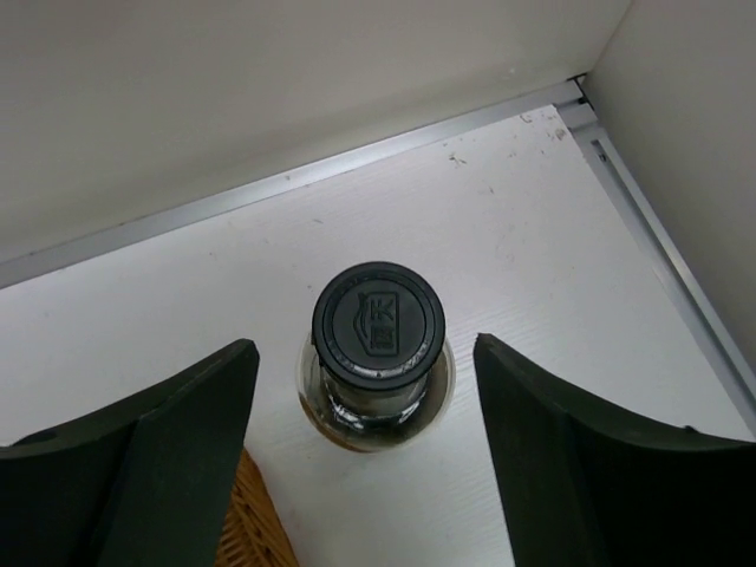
Point to the dark-sauce bottle, then give the depth in cm.
Answer:
(x=379, y=327), 11.5 cm
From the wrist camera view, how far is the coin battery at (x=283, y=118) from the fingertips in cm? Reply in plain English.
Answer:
This image doesn't seem to have a coin battery in it.
